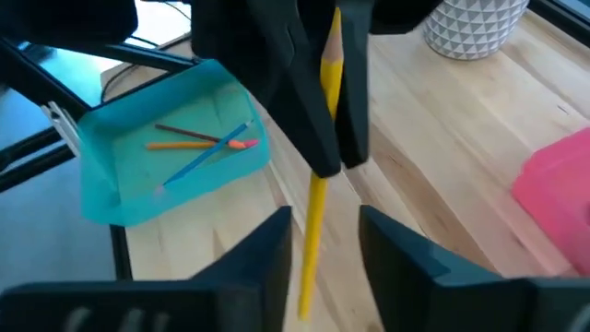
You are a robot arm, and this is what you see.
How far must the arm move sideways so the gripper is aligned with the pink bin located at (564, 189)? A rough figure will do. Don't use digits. Right by thirty-one centimetres.
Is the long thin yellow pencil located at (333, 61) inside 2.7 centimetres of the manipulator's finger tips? No.
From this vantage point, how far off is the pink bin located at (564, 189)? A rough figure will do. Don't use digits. Thirty-six centimetres.
